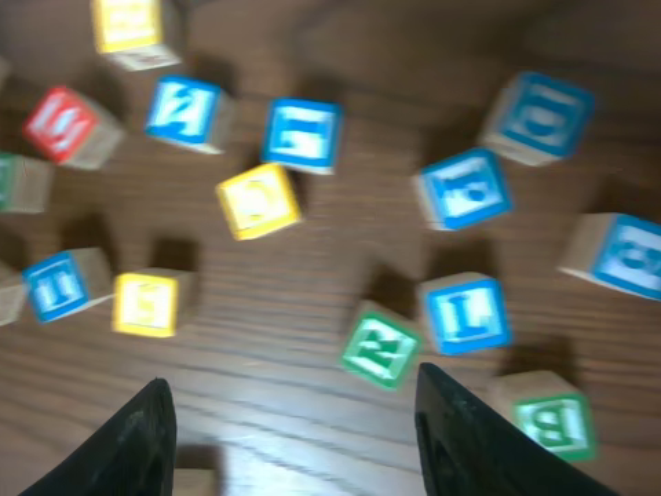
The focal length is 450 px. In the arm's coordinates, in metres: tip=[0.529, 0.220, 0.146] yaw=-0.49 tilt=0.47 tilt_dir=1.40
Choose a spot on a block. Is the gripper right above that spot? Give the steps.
Block: at (627, 254)
Going straight down, the gripper lands at: (325, 314)
Error right in the image ~ 0.131 m
Error up in the image ~ 0.033 m
Image right, in the arm's axes = (cos(yaw), sin(yaw)) = (cos(-0.49), sin(-0.49)) = (0.882, -0.471)
Image up, in the arm's axes = (-sin(yaw), cos(yaw)) = (0.471, 0.882)
Move = error right * image right + error up * image up = 0.131 * (0.882, -0.471) + 0.033 * (0.471, 0.882) = (0.131, -0.033) m
New position = tip + move = (0.529, 0.220) + (0.131, -0.033) = (0.660, 0.187) m
Length of the move = sqrt(0.131**2 + (-0.033)**2) = 0.135 m
Lined up (within 0.02 m)? 0.135 >= 0.02, so no
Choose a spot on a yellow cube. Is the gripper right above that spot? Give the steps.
Yellow cube: at (256, 197)
Going straight down, the gripper lands at: (325, 314)
Error right in the image ~ -0.032 m
Error up in the image ~ 0.059 m
Image right, in the arm's axes = (cos(yaw), sin(yaw)) = (cos(-0.49), sin(-0.49)) = (0.882, -0.471)
Image up, in the arm's axes = (-sin(yaw), cos(yaw)) = (0.471, 0.882)
Move = error right * image right + error up * image up = -0.032 * (0.882, -0.471) + 0.059 * (0.471, 0.882) = (0.000, 0.067) m
New position = tip + move = (0.529, 0.220) + (0.000, 0.067) = (0.529, 0.287) m
Length of the move = sqrt(0.000**2 + 0.067**2) = 0.067 m
Lined up (within 0.02 m)? 0.067 >= 0.02, so no
